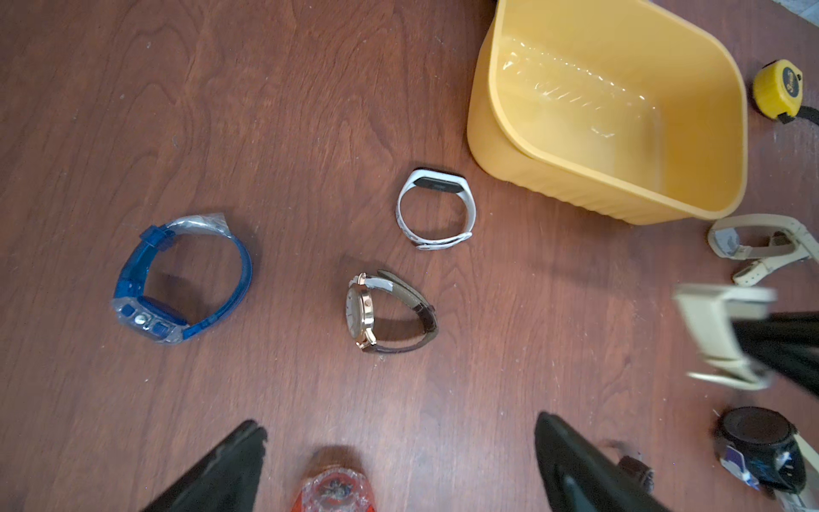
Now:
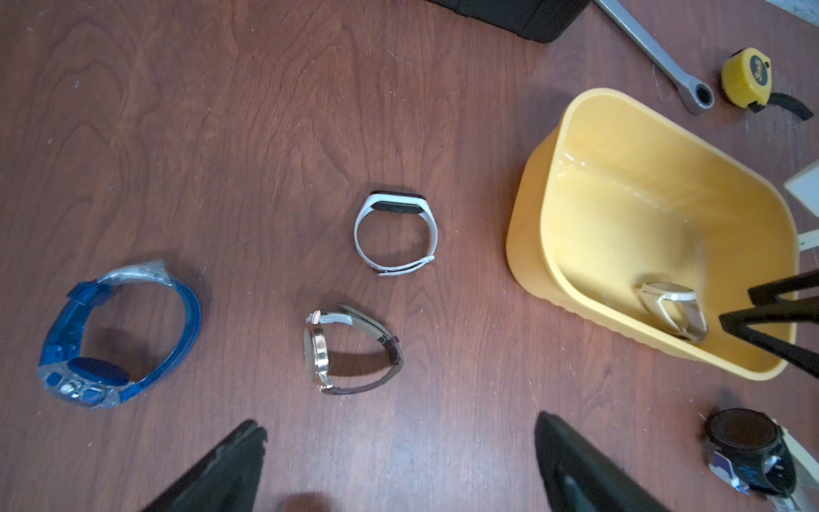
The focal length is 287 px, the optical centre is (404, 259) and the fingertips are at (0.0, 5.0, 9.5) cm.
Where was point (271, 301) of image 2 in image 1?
[316, 264]
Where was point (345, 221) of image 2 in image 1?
[388, 195]
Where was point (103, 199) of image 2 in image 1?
[167, 154]
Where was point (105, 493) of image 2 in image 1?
[158, 427]
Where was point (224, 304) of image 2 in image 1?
[273, 261]
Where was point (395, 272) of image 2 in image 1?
[433, 246]
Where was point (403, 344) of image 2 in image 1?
[437, 314]
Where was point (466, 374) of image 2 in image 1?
[493, 349]
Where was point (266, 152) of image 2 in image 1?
[318, 124]
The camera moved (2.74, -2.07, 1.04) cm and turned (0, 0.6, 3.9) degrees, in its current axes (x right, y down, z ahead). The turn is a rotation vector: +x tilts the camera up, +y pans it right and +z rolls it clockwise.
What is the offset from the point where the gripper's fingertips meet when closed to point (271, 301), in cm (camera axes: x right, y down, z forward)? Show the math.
In image 1: (316, 264)
Lens distortion: small
With the camera's turn undone = (316, 264) rotated by (0, -0.6, -3.9) degrees = (313, 270)
Shift in x = 313 - 271 = 42 px
Pixels from centre = 313 - 404 = -91 px
Depth = (focal length * move right - pixels from centre * move ahead) / shift = (287 * 2.74 - (-91) * 1.04) / 42 = (786.38 - (-94.64)) / 42 = 881.02 / 42 = 21.0 cm
Right of the camera ≈ -9.7 cm
Down from the camera ≈ 2.9 cm
Offset = (right, down, depth) - fingertips = (-9.7, 2.9, 21.0) - (0.0, 5.0, 9.5) = (-9.7, -2.1, 11.5) cm
Would closing now pinch that exact spot? no
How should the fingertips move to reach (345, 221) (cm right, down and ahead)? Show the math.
In image 1: (388, 195)
Lens distortion: small
With the camera's turn undone = (388, 195) rotated by (0, -0.6, -3.9) degrees = (381, 196)
Shift in x = 381 - 345 = 36 px
Pixels from centre = 381 - 404 = -23 px
Depth = (focal length * move right - pixels from centre * move ahead) / shift = (287 * 2.74 - (-23) * 1.04) / 36 = (786.38 - (-23.92)) / 36 = 810.3 / 36 = 22.5 cm
Right of the camera ≈ -4.7 cm
Down from the camera ≈ -2.8 cm
Offset = (right, down, depth) - fingertips = (-4.7, -2.8, 22.5) - (0.0, 5.0, 9.5) = (-4.7, -7.8, 13.0) cm
Would closing now pinch that exact spot? no
